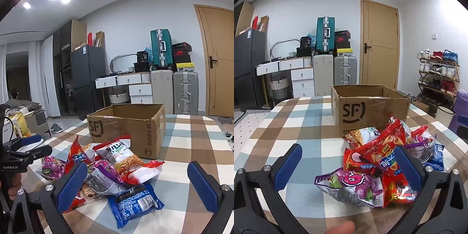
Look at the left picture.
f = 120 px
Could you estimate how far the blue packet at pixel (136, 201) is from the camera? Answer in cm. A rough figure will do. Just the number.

17

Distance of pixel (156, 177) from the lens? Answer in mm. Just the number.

252

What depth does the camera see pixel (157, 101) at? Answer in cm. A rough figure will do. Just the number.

215

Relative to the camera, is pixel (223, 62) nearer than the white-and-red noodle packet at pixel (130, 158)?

No

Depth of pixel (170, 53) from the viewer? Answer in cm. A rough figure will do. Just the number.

185

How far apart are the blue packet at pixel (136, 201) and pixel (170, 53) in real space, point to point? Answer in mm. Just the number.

2328

